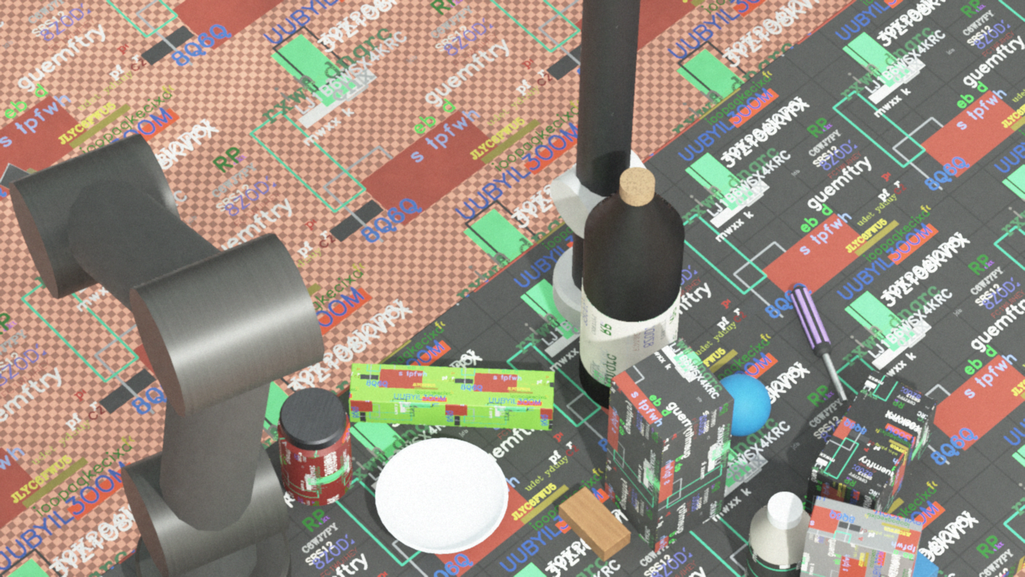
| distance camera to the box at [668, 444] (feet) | 10.4 |
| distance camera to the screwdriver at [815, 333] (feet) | 11.3 |
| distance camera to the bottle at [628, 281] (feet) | 10.6 |
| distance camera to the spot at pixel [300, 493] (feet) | 10.9 |
